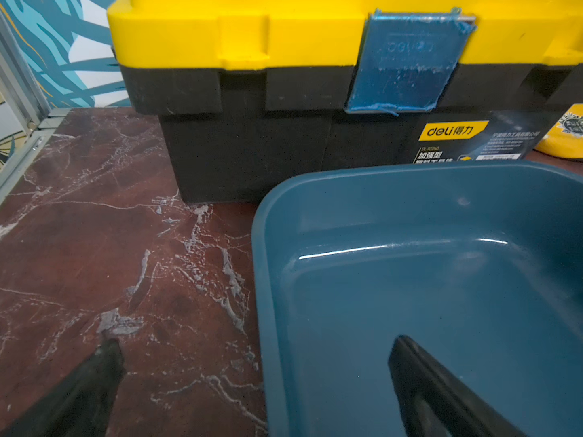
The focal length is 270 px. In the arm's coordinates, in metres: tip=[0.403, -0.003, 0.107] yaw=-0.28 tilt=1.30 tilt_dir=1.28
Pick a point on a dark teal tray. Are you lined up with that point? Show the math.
Dark teal tray: at (487, 259)
Going straight down, the gripper lands at: (248, 411)
Gap right in the image ≈ 0.194 m
Gap up in the image ≈ 0.094 m
Image right, in the arm's axes = (cos(yaw), sin(yaw)) = (cos(-0.28), sin(-0.28)) = (0.961, -0.276)
Image up, in the arm's axes = (-sin(yaw), cos(yaw)) = (0.276, 0.961)
Move = gap right × image right + gap up × image up = 0.194 × (0.961, -0.276) + 0.094 × (0.276, 0.961) = (0.212, 0.037) m
New position = tip + move = (0.403, -0.003) + (0.212, 0.037) = (0.615, 0.034) m
Length of the move = √(0.212² + 0.037²) = 0.215 m
Lined up (within 0.02 m)? 0.215 ≥ 0.02, so no
